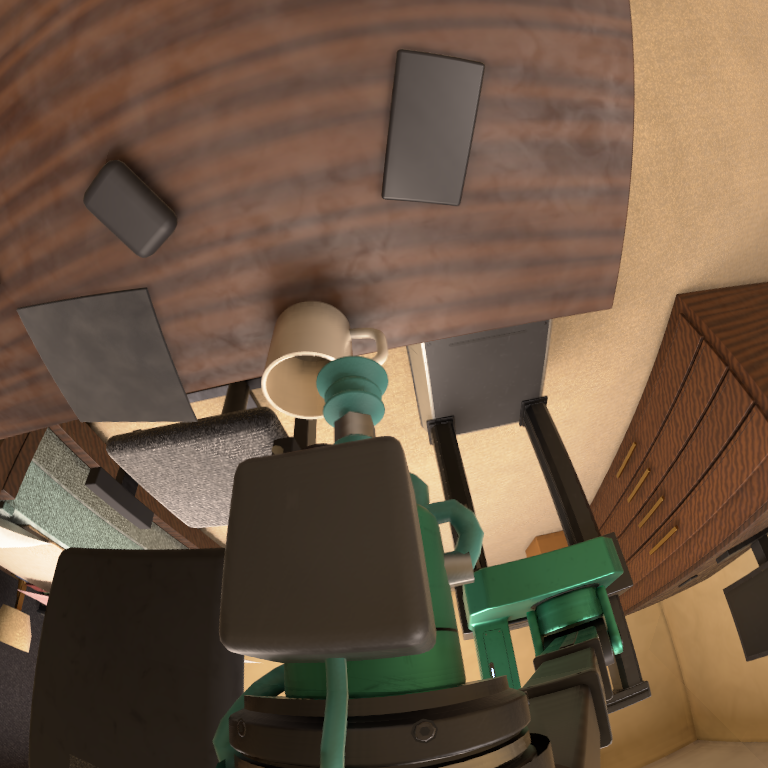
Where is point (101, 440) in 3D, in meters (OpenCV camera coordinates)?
(-1.406, 0.281, 1.589)

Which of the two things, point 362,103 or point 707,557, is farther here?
point 707,557

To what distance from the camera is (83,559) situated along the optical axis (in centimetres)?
59.7

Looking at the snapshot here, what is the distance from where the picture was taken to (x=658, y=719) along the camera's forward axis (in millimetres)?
2247

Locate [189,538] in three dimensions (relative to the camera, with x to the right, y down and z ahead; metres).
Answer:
(-1.232, 0.978, 2.144)

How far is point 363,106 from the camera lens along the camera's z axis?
0.27 m

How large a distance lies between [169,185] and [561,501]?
3.950 ft

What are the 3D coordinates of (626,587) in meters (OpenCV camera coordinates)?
(0.632, 0.530, 0.790)

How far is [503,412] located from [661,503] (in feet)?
3.79

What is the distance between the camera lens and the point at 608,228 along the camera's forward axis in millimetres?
362

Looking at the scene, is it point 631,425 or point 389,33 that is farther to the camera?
point 631,425

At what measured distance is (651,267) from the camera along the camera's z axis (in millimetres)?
1248

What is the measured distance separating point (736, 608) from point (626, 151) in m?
2.36

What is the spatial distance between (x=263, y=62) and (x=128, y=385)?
0.42 meters

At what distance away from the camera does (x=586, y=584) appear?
0.66 meters

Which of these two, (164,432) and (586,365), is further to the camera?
(586,365)

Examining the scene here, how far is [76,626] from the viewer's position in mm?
488

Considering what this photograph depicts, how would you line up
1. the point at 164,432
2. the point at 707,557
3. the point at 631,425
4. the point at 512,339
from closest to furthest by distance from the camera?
the point at 164,432 → the point at 512,339 → the point at 707,557 → the point at 631,425

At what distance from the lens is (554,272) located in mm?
401

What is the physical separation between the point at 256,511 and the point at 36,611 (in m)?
4.63

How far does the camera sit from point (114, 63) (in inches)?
7.86

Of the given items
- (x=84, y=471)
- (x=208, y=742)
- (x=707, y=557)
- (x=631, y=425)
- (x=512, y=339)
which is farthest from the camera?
(x=631, y=425)

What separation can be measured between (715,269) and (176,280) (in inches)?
76.77
